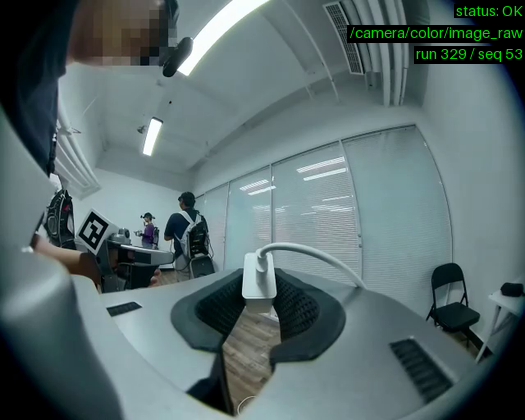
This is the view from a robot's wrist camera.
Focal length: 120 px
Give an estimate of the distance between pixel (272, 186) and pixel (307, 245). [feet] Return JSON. {"answer_ft": 3}
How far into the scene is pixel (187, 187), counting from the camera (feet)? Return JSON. {"answer_ft": 12}
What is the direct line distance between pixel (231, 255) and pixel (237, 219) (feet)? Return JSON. {"answer_ft": 2}
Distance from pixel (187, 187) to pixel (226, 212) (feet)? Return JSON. {"answer_ft": 8}
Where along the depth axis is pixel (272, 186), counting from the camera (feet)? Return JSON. {"answer_ft": 6}
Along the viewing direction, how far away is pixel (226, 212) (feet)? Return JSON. {"answer_ft": 8}
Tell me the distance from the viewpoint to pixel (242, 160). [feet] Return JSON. {"answer_ft": 8}
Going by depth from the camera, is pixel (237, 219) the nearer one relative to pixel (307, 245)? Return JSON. {"answer": false}
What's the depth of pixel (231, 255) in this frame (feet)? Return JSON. {"answer_ft": 7}
